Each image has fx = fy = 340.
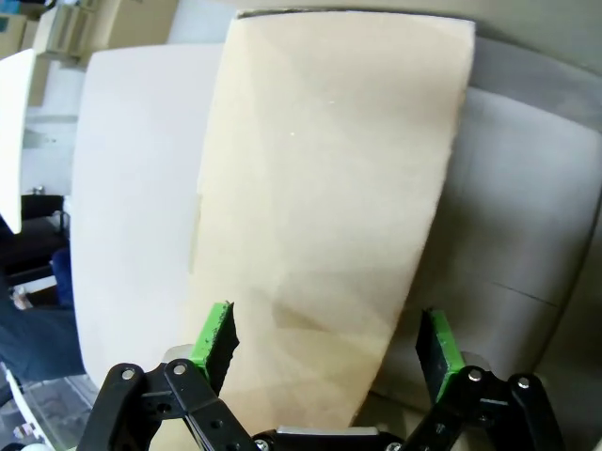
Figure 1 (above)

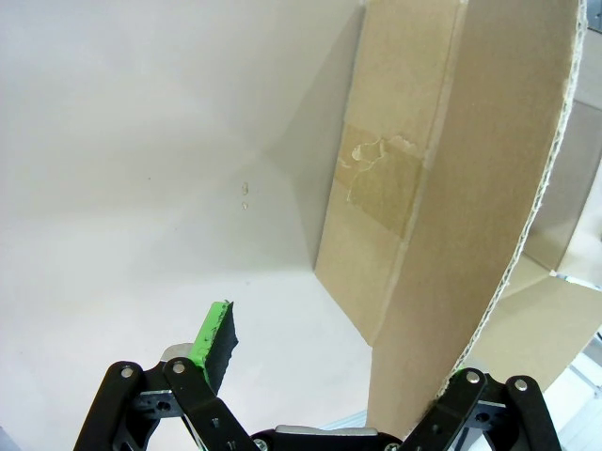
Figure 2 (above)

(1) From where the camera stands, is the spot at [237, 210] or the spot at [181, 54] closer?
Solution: the spot at [181, 54]
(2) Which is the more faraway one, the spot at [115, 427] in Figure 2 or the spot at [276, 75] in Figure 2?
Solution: the spot at [276, 75] in Figure 2
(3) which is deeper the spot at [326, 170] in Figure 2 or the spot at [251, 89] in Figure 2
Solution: the spot at [326, 170] in Figure 2
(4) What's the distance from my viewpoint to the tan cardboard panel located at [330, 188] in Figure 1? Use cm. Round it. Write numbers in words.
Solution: thirteen centimetres
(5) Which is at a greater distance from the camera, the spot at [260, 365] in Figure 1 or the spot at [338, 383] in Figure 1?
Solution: the spot at [260, 365] in Figure 1
